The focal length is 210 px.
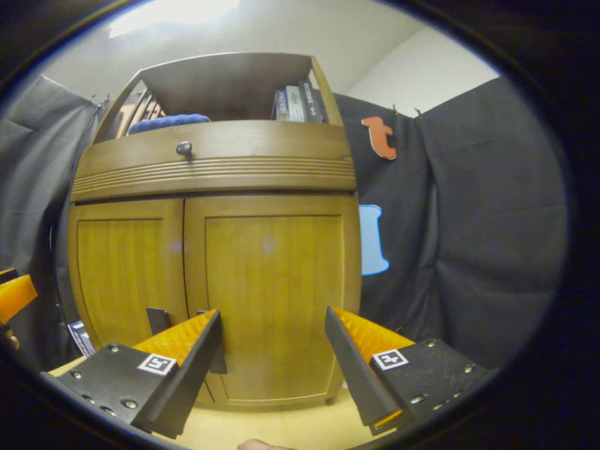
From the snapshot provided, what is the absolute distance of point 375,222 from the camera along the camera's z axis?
768 millimetres

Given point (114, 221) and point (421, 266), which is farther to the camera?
point (421, 266)

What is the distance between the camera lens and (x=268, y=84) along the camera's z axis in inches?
21.56

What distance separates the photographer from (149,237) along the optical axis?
23.7cm

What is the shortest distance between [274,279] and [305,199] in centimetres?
14.0

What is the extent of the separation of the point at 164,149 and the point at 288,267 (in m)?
0.29

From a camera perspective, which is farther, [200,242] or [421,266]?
[421,266]

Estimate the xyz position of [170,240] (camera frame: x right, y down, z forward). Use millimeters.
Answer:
(-187, 25, 246)

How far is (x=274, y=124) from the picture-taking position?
309 mm

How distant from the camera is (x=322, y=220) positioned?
302 mm

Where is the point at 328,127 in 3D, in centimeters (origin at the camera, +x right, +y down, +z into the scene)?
(5.9, -20.4, 33.2)

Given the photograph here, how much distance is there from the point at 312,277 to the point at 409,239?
2.237 feet

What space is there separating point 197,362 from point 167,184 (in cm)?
27.3

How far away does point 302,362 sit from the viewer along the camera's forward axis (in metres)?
0.27

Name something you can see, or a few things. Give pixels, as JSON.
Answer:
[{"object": "wooden floor", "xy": [275, 428]}, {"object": "small booklet", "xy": [80, 336]}]

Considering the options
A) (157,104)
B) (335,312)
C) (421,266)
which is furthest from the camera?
(421,266)

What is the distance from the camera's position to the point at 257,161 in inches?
11.38

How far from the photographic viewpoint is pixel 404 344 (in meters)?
0.09
